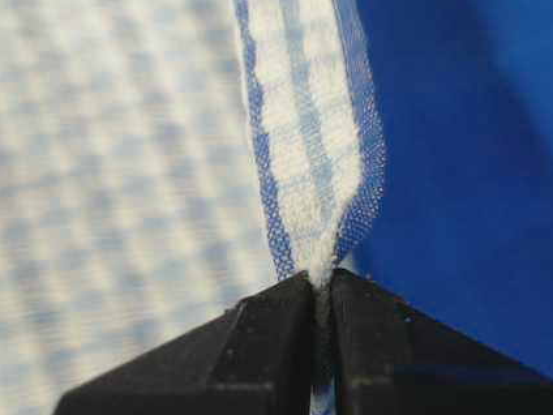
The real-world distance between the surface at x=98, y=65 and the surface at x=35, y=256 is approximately 66 millimeters.
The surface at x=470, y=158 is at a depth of 247 millimeters.
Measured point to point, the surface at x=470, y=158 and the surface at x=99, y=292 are 114 millimeters apart.
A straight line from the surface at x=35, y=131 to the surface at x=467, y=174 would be 133 millimeters long.
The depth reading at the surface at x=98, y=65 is 277 millimeters.
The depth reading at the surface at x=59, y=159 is 263 millimeters.
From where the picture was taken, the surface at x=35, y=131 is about 268 millimeters away.
